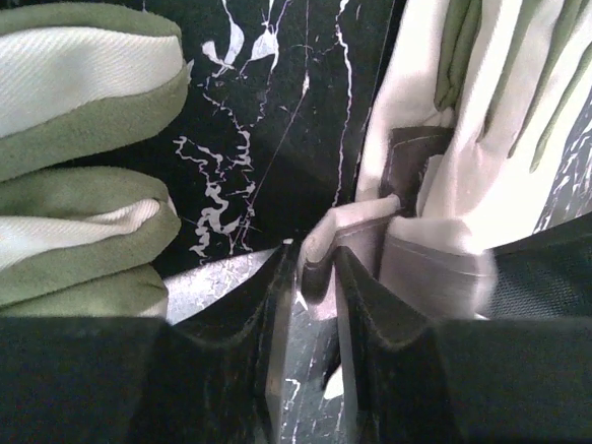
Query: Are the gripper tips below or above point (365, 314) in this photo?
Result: above
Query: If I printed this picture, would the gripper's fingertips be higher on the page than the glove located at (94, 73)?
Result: no
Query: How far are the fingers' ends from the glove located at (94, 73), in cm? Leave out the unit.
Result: 9.4
